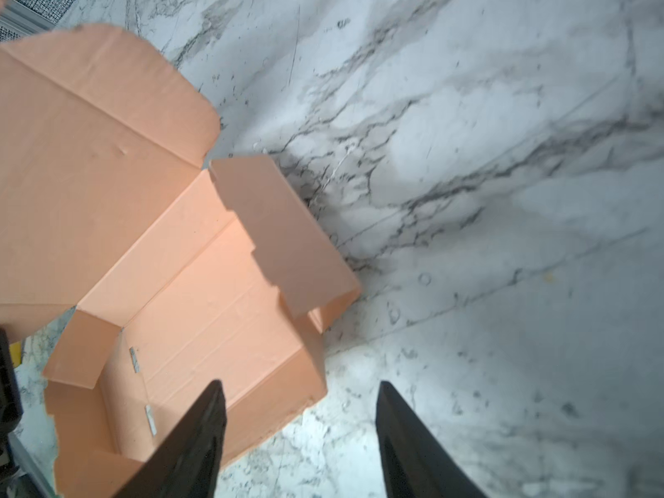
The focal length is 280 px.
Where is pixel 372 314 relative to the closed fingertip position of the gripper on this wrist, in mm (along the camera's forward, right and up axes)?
(61, 31, 15)

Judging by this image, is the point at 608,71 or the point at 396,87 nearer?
the point at 608,71

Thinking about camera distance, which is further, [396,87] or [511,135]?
[396,87]

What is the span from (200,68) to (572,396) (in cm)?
33.9

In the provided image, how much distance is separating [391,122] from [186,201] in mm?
134

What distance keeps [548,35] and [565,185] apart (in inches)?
2.47

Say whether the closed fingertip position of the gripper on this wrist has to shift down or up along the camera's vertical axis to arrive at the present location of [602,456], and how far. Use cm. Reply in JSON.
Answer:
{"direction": "down", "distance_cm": 2.1}

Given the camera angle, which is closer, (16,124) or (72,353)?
(16,124)

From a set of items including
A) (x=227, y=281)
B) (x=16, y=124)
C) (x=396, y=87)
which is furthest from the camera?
(x=227, y=281)

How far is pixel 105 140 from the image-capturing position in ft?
0.40

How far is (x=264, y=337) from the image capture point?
178 mm

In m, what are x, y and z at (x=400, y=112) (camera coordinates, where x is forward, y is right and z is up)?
(0.159, 0.037, 0.071)

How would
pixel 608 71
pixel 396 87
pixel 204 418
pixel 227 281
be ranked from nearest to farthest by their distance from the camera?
pixel 204 418 < pixel 608 71 < pixel 396 87 < pixel 227 281

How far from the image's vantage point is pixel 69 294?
7.13 inches

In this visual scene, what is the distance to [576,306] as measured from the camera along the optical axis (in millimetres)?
120

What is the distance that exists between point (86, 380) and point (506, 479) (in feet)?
0.90

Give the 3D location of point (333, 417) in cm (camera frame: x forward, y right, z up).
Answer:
(16.3, -0.1, -9.0)

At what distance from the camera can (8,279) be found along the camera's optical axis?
144 mm

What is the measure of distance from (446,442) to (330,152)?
0.16 meters

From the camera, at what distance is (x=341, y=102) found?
177 mm

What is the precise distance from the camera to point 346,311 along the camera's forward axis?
0.16 metres

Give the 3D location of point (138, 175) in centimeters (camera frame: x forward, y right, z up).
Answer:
(14.5, -10.9, 3.9)

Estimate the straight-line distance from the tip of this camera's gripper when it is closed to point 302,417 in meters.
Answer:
0.09

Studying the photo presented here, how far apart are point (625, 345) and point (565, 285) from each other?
24 millimetres

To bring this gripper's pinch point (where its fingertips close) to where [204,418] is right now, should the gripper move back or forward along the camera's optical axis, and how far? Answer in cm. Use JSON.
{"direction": "back", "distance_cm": 2.1}

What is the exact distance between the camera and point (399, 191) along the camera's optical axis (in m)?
0.16

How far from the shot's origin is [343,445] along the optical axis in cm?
15.8
